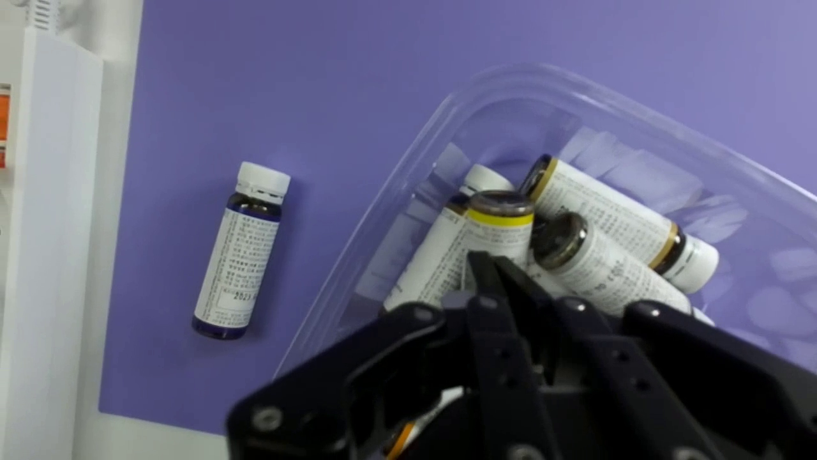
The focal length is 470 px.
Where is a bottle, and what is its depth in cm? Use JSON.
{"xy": [251, 219], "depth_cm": 20.2}
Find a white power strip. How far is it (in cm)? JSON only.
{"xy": [49, 69], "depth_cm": 20.7}
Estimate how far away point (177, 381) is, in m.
0.23
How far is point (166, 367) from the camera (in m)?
0.23
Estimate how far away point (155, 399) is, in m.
0.23
